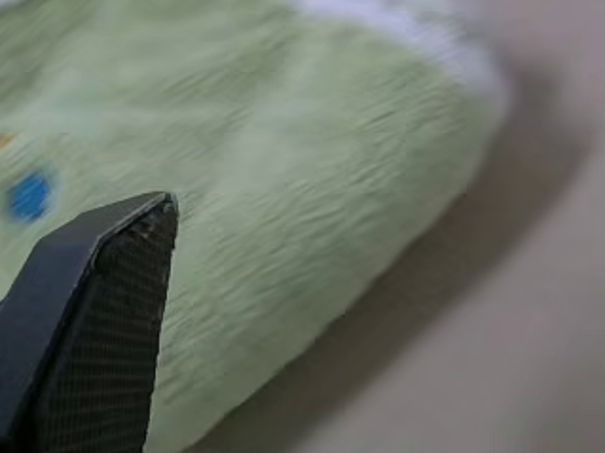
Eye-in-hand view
In this photo, of point (154, 163) and point (164, 21), the more distant one is point (164, 21).
distance from point (416, 101) to point (308, 150) is roughly one inch
Point (308, 150) sits six inches from the camera.
